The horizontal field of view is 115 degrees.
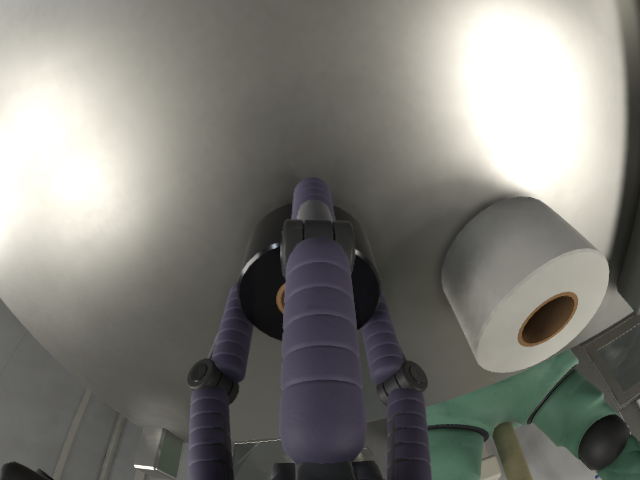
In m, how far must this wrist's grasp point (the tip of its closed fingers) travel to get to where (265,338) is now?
0.075

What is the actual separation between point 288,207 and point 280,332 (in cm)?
5.2

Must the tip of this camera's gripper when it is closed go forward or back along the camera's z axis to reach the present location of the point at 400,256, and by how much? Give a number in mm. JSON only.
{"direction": "forward", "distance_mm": 25}

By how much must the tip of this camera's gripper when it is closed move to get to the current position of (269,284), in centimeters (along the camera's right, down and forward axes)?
(-1.4, 0.0, -1.5)

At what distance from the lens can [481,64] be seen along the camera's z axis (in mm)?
106

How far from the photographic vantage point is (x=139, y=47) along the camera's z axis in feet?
0.316

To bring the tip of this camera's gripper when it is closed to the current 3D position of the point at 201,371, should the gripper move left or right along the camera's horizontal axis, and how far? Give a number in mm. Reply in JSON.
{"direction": "left", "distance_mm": 38}

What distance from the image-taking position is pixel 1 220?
0.130 metres

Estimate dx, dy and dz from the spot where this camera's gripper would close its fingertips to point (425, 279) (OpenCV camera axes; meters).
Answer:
(0.062, 0.005, 0.034)

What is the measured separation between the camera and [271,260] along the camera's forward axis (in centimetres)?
10.9

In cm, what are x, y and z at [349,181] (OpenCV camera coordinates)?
(1.3, -2.5, 13.3)

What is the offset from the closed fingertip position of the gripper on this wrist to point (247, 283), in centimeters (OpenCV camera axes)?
(-2.2, -0.1, -1.6)

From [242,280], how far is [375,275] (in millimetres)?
49

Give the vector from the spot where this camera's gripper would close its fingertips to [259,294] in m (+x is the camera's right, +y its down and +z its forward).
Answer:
(-0.018, 0.004, -0.013)

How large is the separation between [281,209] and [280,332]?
51 mm

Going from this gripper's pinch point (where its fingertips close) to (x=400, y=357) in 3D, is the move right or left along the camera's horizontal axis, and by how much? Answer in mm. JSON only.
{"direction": "right", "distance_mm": 35}

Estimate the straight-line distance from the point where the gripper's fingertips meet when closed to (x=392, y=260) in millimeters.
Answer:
49

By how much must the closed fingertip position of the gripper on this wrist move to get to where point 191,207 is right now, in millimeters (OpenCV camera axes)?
(-54, -31, 6)

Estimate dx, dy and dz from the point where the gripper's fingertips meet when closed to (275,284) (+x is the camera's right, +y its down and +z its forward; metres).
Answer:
(-0.012, 0.000, -0.015)

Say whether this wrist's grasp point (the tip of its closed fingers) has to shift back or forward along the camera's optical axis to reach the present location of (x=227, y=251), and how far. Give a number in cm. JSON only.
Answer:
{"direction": "forward", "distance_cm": 2.0}
